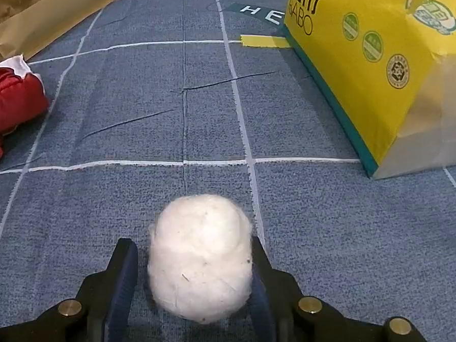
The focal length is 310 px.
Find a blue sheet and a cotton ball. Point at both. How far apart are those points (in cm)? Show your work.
Blue sheet: at (163, 109), depth ≈ 18.3 cm
Cotton ball: at (200, 265), depth ≈ 9.3 cm
Difference across the image ≈ 6.7 cm
Depth difference = 18.3 − 9.3 = 9.0 cm
Total distance = √(difference across the image² + depth difference²) = √(6.7² + 9.0²) = 11.2 cm
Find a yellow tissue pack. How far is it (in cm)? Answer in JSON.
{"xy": [409, 54], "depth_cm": 10.2}
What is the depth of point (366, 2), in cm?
12.6
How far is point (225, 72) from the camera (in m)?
0.205
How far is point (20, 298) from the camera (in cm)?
11.3
